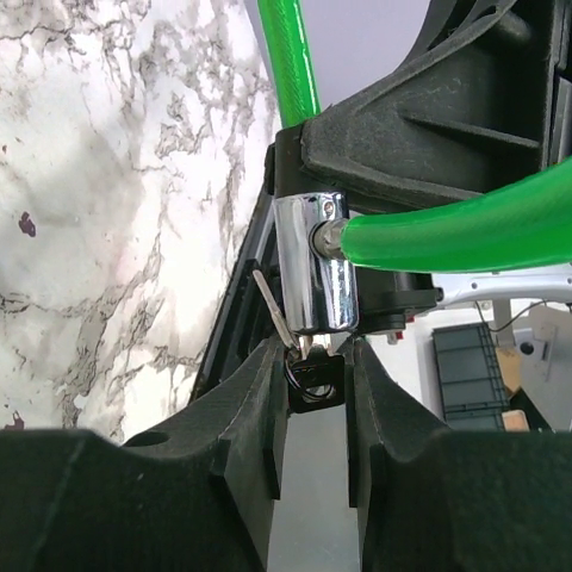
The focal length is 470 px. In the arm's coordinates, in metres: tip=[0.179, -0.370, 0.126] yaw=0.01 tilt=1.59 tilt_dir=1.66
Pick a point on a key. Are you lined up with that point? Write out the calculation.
Key: at (314, 375)
Going straight down, the gripper lands at: (20, 401)
Offset right in the image ~ -0.004 m
Offset up in the image ~ -0.012 m (measured in the arm's xy plane; from this camera angle, the point appears above the landing spot)
Image right, in the arm's axes = (cos(yaw), sin(yaw)) = (cos(0.01), sin(0.01)) = (1.000, 0.010)
Image up, in the arm's axes = (-sin(yaw), cos(yaw)) = (-0.010, 1.000)
Move = offset right * image right + offset up * image up = -0.004 * (1.000, 0.010) + (-0.012) * (-0.010, 1.000) = (-0.004, -0.012) m
New position = tip + move = (0.179, -0.370) + (-0.004, -0.012) = (0.175, -0.382) m
Distance to move = sqrt((-0.004)**2 + (-0.012)**2) = 0.013 m
Lined up (within 0.02 m)? 0.013 < 0.02, so yes
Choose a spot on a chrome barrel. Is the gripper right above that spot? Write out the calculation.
Chrome barrel: at (316, 274)
Going straight down, the gripper lands at: (20, 401)
Offset right in the image ~ -0.030 m (measured in the arm's xy plane; from this camera angle, the point appears right of the landing spot)
Offset up in the image ~ 0.002 m
Image right, in the arm's axes = (cos(yaw), sin(yaw)) = (cos(0.01), sin(0.01)) = (1.000, 0.010)
Image up, in the arm's axes = (-sin(yaw), cos(yaw)) = (-0.010, 1.000)
Move = offset right * image right + offset up * image up = -0.030 * (1.000, 0.010) + 0.002 * (-0.010, 1.000) = (-0.030, 0.002) m
New position = tip + move = (0.179, -0.370) + (-0.030, 0.002) = (0.149, -0.368) m
Distance to move = sqrt((-0.030)**2 + 0.002**2) = 0.030 m
Lined up (within 0.02 m)? 0.030 >= 0.02, so no
